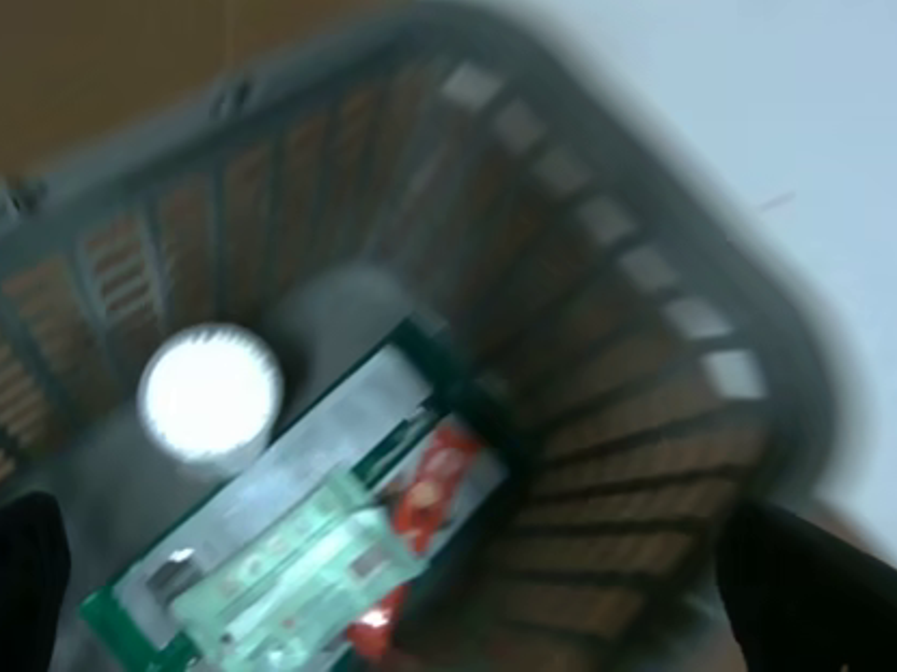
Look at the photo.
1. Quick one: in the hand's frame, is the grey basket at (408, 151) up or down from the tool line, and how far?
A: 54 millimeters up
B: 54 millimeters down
B: 54 millimeters down
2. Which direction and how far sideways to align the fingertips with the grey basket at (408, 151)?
14 millimeters right
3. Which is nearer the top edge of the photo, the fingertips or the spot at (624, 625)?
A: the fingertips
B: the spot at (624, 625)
A: the fingertips
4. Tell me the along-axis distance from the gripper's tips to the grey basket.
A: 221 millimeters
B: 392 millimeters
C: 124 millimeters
B: 392 millimeters
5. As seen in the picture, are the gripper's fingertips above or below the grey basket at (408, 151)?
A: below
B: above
A: below
